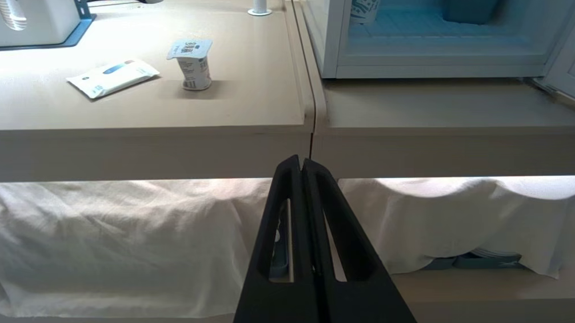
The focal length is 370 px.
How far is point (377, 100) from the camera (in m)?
0.564
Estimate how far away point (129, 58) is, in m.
0.682
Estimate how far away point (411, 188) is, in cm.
78.7
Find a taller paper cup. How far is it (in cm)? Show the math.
Location: (188, 51)
Opposite edges: (189, 39), (189, 89)
Apparent size = 89 - 39 = 50 px
True size ~ 7.5 cm
Distance from the camera = focal length * true size / apparent size = 370 * 7.5 / 50 = 55.5 cm
